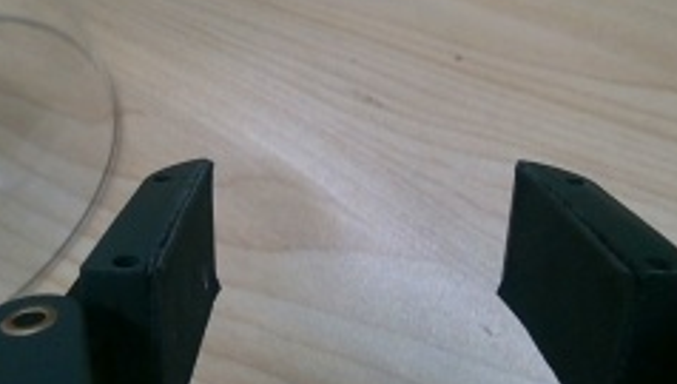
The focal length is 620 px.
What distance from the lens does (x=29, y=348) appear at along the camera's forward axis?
6.0 cm

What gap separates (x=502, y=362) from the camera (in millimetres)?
159

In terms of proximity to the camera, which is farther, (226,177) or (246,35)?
(246,35)

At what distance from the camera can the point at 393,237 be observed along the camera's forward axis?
178 mm

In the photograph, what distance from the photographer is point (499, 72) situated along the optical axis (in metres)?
0.21

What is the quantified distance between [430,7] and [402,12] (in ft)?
0.04

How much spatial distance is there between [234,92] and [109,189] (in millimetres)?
53

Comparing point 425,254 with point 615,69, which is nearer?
point 425,254

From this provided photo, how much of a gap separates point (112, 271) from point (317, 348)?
0.10 m

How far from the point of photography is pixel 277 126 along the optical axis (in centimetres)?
20.1

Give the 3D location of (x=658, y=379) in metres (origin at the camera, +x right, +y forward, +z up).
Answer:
(0.037, 0.074, -0.022)

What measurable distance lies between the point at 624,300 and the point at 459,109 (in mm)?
134

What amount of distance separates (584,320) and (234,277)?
0.370 ft

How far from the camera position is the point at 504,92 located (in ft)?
0.66

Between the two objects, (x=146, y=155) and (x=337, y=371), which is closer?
(x=337, y=371)

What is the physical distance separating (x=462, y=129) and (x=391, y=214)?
3.8cm

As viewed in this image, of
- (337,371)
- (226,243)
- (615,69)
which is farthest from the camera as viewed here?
(615,69)

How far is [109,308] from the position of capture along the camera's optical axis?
0.227 feet

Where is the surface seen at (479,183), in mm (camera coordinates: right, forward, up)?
(42, 186, 3)

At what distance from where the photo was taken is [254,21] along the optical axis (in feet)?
0.75

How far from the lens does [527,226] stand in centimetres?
9.4

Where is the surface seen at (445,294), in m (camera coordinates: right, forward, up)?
(0.028, 0.169, -0.027)

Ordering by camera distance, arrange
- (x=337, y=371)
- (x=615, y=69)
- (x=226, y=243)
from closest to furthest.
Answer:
(x=337, y=371), (x=226, y=243), (x=615, y=69)
